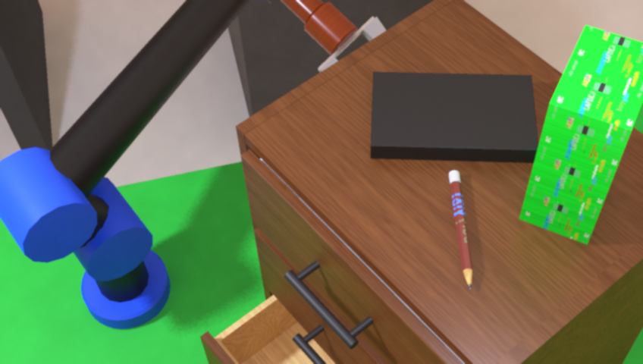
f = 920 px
Query: Work out how far the surface at 0,11 is from the camera's viewpoint. Answer in m.
Result: 2.14 m
Query: the depth at the box at 453,117? Answer in m.
Result: 0.91 m
Query: How far are the box at 453,117 and the pencil at 461,226 from each other? Answer in m.
Result: 0.12 m
Query: What is the distance between the camera and the pencil at 461,226? Answer in m.
Result: 0.85 m
Query: Any idea how far the surface at 110,240 is from the surface at 213,279? Answer in m.
Result: 0.24 m
Query: Depth of the surface at 457,302 from the viewer? Answer in m.
Result: 0.81 m
